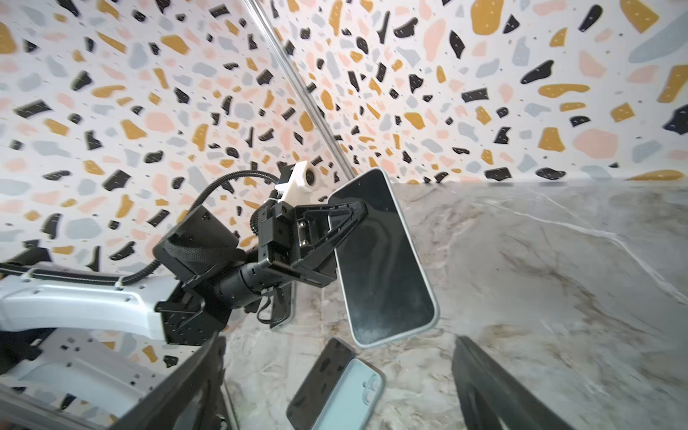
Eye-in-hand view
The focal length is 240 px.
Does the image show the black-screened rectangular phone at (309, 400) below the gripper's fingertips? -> Yes.
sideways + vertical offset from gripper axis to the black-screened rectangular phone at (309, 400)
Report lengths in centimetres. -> 5.0 centimeters left and 38.9 centimeters down, roughly.
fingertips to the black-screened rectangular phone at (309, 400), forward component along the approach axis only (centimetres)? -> About 18.3 centimeters, forward only.
